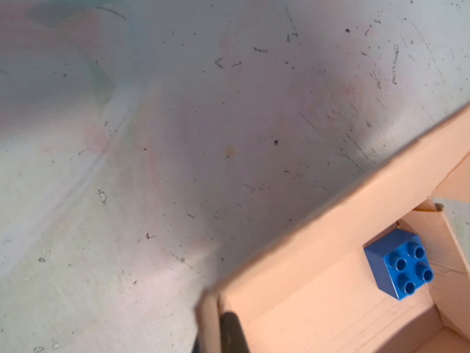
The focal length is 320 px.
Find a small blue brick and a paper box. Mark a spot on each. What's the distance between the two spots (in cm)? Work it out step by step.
Small blue brick: at (398, 263), depth ≈ 21.8 cm
Paper box: at (301, 328), depth ≈ 21.9 cm
Difference across the image ≈ 7.8 cm
Depth difference = 21.9 − 21.8 = 0.1 cm
Total distance = √(difference across the image² + depth difference²) = √(7.8² + 0.1²) = 7.8 cm
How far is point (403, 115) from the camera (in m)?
0.247
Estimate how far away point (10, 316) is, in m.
0.186
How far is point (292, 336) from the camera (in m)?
0.218
